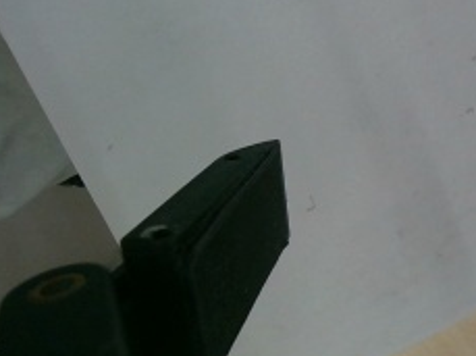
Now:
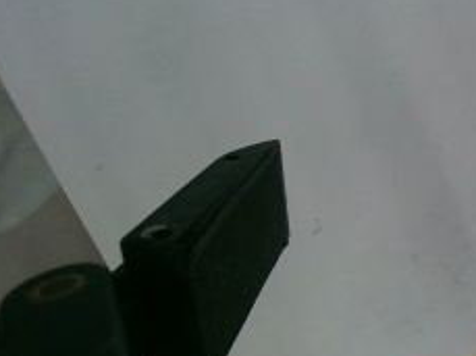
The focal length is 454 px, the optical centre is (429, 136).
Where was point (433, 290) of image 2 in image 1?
[417, 263]
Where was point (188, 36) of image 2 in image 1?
[194, 28]
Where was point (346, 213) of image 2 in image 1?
[338, 192]
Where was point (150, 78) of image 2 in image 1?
[159, 66]
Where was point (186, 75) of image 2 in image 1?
[192, 64]
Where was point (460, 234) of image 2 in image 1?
[442, 212]
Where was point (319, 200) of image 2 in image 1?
[313, 180]
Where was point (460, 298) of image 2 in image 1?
[442, 271]
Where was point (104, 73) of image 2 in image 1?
[116, 61]
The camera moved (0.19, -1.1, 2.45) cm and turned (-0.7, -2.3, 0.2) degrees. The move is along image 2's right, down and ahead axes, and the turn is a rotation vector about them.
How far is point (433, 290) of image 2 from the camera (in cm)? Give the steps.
Match in image 1: (417, 263)
Lens distortion: small
Without the rotation = (417, 263) rotated by (0.7, 2.3, -0.2) degrees = (436, 257)
Shift in y = 257 - 290 = -33 px
Pixels from centre = 257 - 136 = 121 px
Depth = (focal length * move down - pixels from centre * move ahead) / shift = (454 * (-1.1) - 121 * 2.45) / (-33) = (-499.4 - 296.45) / (-33) = -795.85 / (-33) = 24.1 cm
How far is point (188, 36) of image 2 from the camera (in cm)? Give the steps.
Match in image 1: (194, 28)
Lens distortion: small
Without the rotation = (194, 28) rotated by (0.7, 2.3, -0.2) degrees = (216, 25)
Shift in x = 216 - 188 = 28 px
Pixels from centre = 216 - 429 = -213 px
Depth = (focal length * move right - pixels from centre * move ahead) / shift = (454 * 0.19 - (-213) * 2.45) / 28 = (86.26 - (-521.85)) / 28 = 608.11 / 28 = 21.7 cm
